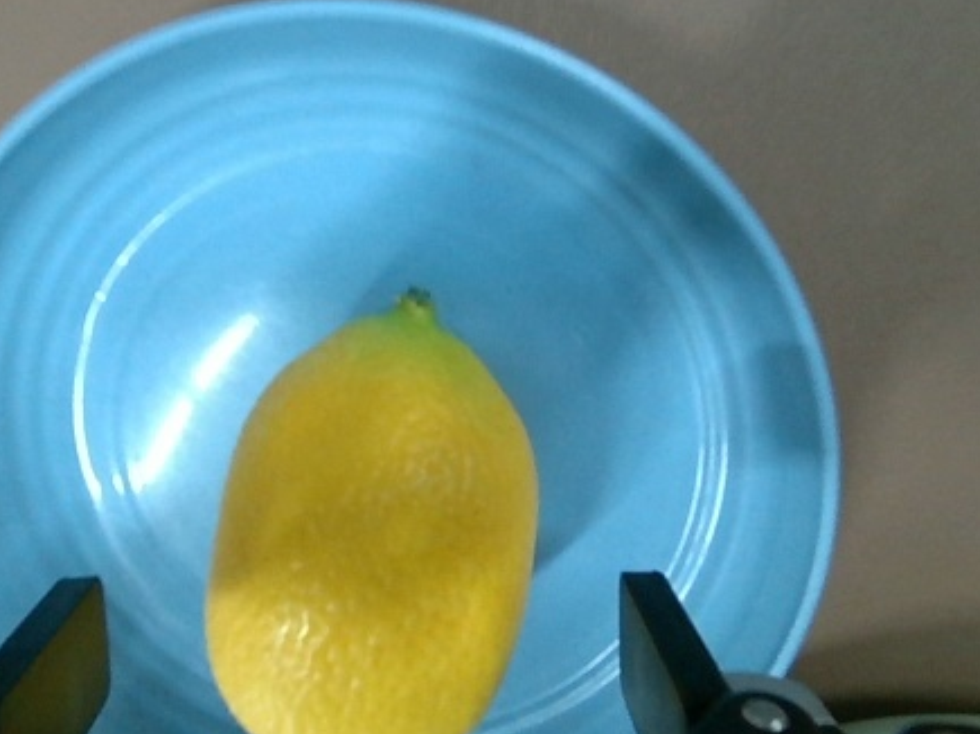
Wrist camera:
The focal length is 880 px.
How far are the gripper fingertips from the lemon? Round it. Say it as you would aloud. three centimetres
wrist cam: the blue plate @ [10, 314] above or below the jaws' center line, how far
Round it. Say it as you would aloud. five centimetres up
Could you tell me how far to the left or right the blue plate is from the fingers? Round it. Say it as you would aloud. eight centimetres to the left
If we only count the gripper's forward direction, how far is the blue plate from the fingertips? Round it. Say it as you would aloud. three centimetres
